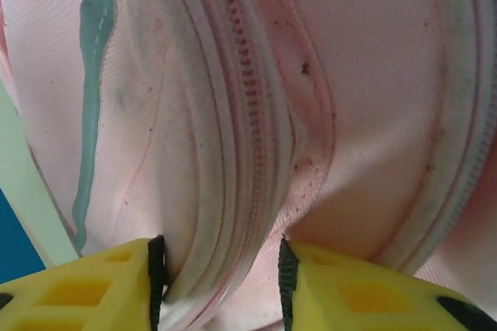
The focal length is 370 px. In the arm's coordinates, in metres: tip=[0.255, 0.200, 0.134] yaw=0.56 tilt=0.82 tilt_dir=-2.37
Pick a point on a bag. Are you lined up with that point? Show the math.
Bag: at (367, 42)
Where the gripper would land if lowered straight down: (222, 255)
Error right in the image ≈ 0.013 m
Error up in the image ≈ 0.055 m
Image right, in the arm's axes = (cos(yaw), sin(yaw)) = (cos(0.56), sin(0.56)) = (0.847, 0.531)
Image up, in the arm's axes = (-sin(yaw), cos(yaw)) = (-0.531, 0.847)
Move = error right × image right + error up × image up = 0.013 × (0.847, 0.531) + 0.055 × (-0.531, 0.847) = (-0.018, 0.053) m
Target = tip + move = (0.255, 0.200) + (-0.018, 0.053) = (0.237, 0.253) m
Length of the move = √((-0.018)² + 0.053²) = 0.056 m
Lined up (within 0.02 m)? 0.056 ≥ 0.02, so no
